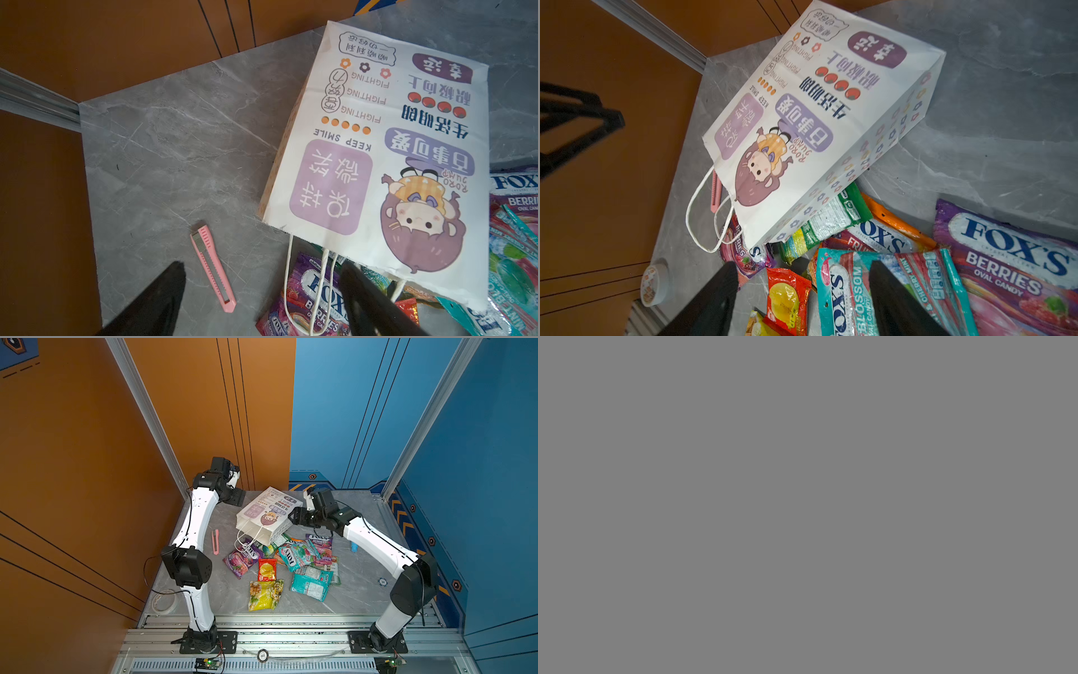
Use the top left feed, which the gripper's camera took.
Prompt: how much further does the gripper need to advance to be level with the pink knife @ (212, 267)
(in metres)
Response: Around 0.161 metres to go.

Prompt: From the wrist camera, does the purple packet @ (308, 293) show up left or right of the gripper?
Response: Right, that's it.

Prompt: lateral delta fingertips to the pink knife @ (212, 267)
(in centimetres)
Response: Maybe 8.5 centimetres left.

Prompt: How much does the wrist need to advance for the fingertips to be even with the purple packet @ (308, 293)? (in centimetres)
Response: Approximately 11.0 centimetres.

